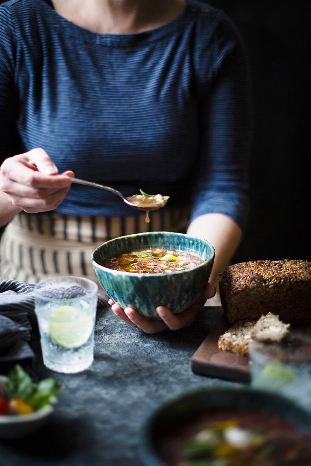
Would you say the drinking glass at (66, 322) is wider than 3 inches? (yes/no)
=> no
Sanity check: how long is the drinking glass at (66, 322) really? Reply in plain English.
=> It measures roughly 4.1 inches.
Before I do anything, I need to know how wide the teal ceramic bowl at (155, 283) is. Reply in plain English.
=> roughly 5.1 inches
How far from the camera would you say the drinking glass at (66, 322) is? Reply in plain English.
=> Somewhere near 29.9 inches.
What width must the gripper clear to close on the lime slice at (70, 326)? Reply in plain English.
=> 1.8 inches wide.
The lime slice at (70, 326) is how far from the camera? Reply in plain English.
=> 29.9 inches or so.
